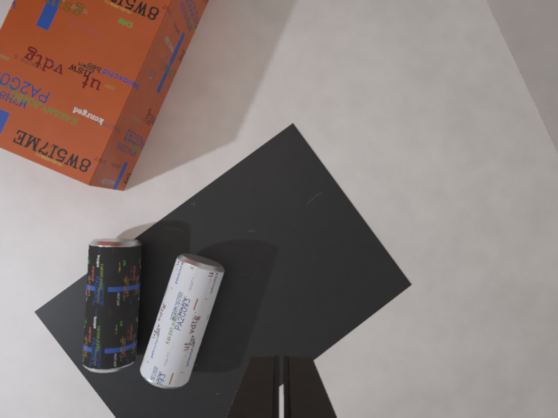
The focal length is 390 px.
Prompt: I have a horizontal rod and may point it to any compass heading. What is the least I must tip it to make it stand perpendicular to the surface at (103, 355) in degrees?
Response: 85

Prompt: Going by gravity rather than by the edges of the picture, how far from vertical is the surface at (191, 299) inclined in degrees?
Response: 81

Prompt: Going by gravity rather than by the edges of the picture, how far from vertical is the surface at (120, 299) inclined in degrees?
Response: 55

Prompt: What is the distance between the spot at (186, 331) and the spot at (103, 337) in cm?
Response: 8.3

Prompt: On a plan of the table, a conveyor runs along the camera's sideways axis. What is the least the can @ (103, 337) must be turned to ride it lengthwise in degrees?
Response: 87

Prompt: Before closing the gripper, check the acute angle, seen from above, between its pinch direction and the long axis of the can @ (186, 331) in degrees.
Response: 72

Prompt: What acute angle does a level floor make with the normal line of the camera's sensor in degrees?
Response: 87

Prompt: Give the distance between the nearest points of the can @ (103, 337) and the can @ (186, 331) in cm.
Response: 0.8

